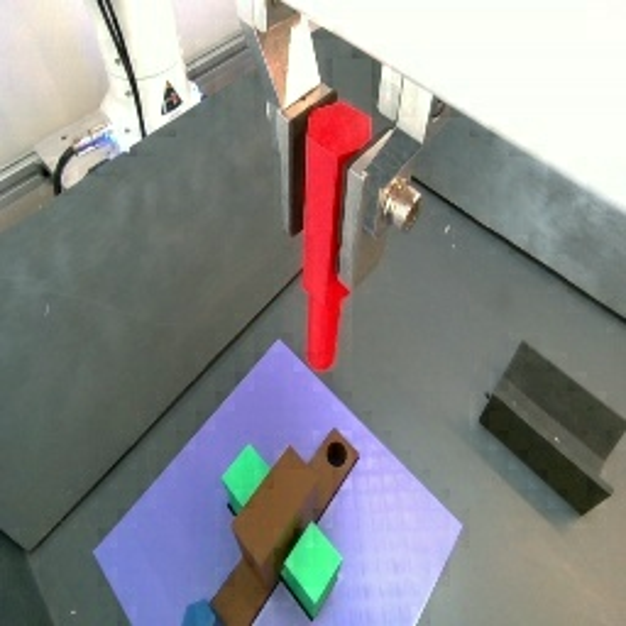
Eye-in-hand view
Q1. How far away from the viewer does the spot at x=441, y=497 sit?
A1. 401 millimetres

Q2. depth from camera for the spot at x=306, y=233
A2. 148 millimetres

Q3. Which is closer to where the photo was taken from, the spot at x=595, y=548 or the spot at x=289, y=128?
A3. the spot at x=289, y=128

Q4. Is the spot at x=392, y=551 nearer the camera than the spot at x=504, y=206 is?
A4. yes

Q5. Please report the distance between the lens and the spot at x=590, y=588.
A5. 361 millimetres

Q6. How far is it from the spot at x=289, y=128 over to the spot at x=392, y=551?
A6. 292 millimetres

